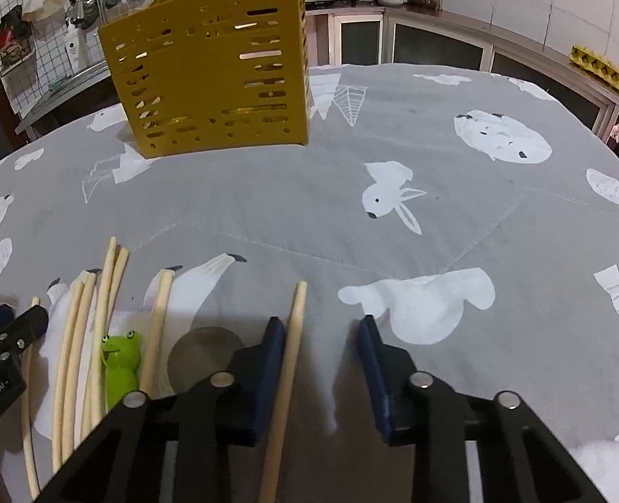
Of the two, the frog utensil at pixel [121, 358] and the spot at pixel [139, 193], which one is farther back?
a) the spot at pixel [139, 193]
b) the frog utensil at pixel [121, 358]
a) the spot at pixel [139, 193]

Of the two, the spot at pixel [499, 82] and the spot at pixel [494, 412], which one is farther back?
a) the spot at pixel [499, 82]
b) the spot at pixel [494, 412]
a) the spot at pixel [499, 82]

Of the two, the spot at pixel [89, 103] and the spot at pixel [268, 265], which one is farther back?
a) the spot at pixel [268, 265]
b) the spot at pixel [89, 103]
b) the spot at pixel [89, 103]

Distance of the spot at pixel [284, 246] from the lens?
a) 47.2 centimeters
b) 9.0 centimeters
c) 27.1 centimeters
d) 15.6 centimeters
d) 15.6 centimeters

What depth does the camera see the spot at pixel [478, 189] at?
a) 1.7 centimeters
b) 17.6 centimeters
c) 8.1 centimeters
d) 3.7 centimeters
b) 17.6 centimeters

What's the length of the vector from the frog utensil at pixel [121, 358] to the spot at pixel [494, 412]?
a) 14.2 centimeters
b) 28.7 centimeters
a) 14.2 centimeters

